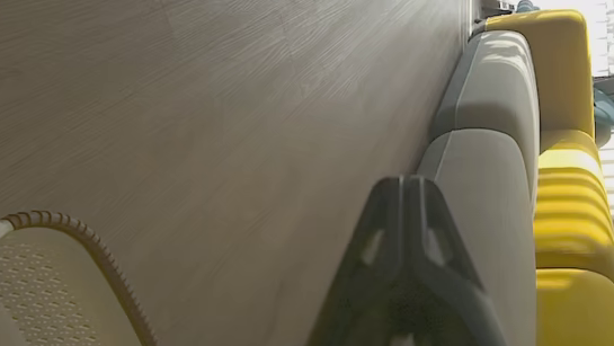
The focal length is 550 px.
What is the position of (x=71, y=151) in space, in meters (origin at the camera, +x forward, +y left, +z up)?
(0.635, 0.243, 0.024)

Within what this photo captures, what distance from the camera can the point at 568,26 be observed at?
2.819 meters

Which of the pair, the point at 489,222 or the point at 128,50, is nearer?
the point at 128,50

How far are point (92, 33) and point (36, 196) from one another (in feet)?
0.631

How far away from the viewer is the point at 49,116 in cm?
61.1

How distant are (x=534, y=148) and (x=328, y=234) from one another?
1.281 metres

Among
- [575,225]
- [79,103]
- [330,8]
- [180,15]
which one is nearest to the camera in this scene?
[79,103]

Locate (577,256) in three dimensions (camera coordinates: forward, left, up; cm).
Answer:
(205.0, -106.1, -34.0)

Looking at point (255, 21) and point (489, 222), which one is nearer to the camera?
point (255, 21)

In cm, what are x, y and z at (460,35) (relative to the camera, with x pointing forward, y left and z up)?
(283.6, -81.3, 74.2)

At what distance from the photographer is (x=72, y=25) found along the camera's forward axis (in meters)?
0.638

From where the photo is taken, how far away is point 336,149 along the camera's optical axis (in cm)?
126.5

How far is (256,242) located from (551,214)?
5.756 feet

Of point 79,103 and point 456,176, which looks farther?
point 456,176

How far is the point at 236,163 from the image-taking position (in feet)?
2.969

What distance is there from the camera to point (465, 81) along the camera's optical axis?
7.253ft

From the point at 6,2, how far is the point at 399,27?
1394 millimetres

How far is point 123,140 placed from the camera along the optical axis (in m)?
0.699

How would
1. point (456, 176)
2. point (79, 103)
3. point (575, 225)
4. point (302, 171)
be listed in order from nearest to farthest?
1. point (79, 103)
2. point (302, 171)
3. point (456, 176)
4. point (575, 225)

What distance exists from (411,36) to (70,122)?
1.492 meters

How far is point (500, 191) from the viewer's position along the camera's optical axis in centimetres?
150.0

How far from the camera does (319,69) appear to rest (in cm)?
119.5

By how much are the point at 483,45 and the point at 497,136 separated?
39.67 inches
